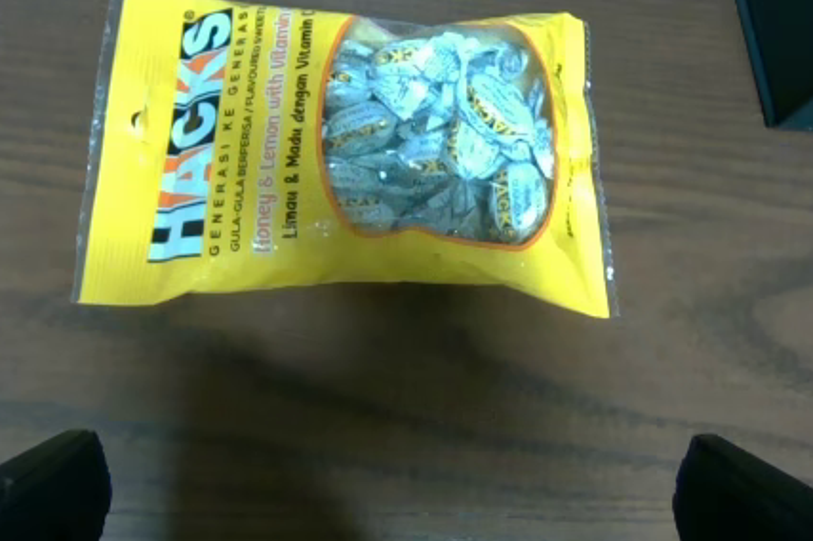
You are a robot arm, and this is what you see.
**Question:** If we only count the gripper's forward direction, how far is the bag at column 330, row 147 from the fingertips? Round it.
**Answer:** 11 cm in the pointing direction.

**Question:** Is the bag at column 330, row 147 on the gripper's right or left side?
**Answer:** Looks like left.

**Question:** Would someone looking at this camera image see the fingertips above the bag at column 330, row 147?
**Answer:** No.

